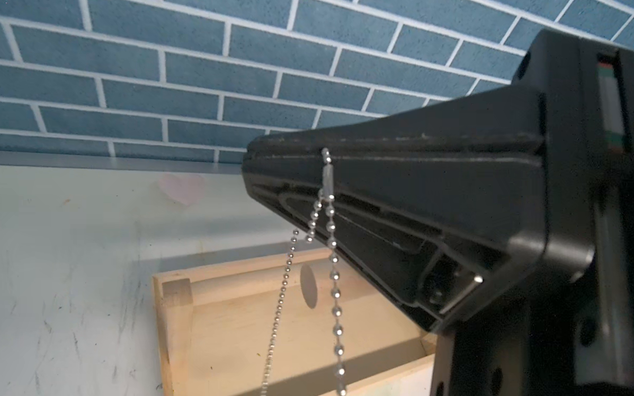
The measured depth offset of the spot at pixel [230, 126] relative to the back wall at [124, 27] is 5 inches.
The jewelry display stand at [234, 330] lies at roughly 14 inches from the camera.
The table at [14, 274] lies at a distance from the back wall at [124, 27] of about 9 inches.
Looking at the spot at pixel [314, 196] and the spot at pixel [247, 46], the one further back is the spot at pixel [247, 46].
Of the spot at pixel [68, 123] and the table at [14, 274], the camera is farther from the spot at pixel [68, 123].
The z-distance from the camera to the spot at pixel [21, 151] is 16 inches.
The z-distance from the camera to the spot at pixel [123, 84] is 15 inches.
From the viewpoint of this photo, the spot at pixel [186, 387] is 13 inches away.
